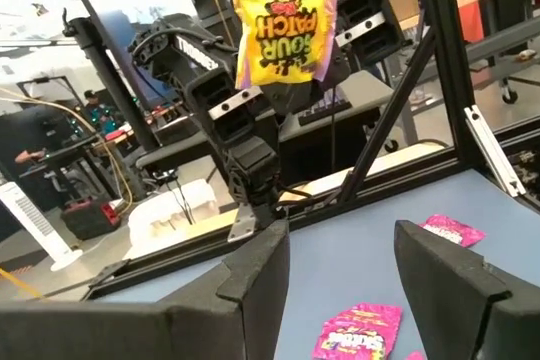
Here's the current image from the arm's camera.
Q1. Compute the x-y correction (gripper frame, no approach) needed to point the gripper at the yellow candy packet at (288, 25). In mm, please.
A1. 25 millimetres left; 75 millimetres up.

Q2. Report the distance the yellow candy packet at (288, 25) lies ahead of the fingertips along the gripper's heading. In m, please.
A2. Roughly 0.089 metres.

